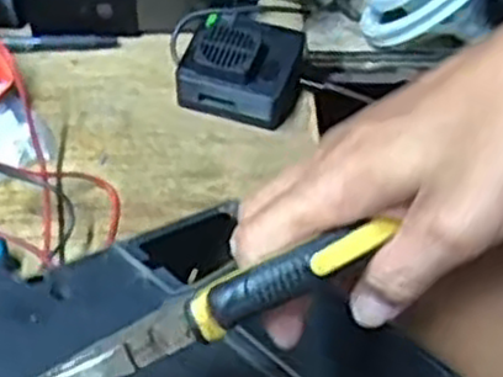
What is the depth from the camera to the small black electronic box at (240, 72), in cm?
65.0
